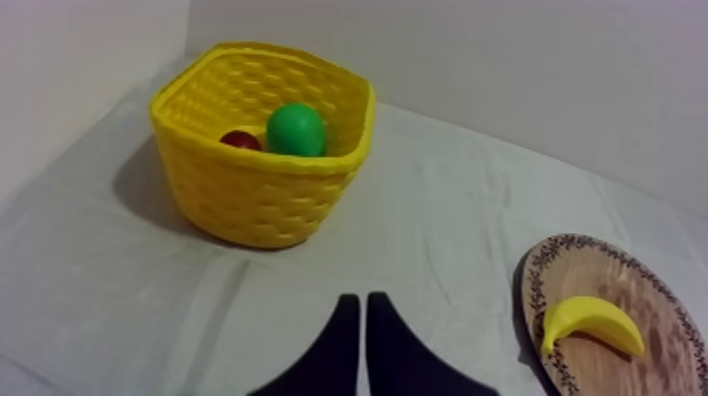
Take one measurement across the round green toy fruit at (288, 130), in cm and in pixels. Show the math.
Actual size ≈ 6.0 cm
Edge pixels: (267, 130), (325, 130)
Size in pixels = 325 - 267 = 58 px
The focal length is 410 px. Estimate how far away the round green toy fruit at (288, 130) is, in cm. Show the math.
Distance = focal length * actual size / size in pixels = 410 * 6.0 / 58 = 42.4 cm
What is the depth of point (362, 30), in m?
0.596
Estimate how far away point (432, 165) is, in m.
0.537
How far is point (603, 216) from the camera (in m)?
0.559
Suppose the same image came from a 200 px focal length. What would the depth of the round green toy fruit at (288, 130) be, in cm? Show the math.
Distance = focal length * actual size / size in pixels = 200 * 6.0 / 58 = 20.7 cm
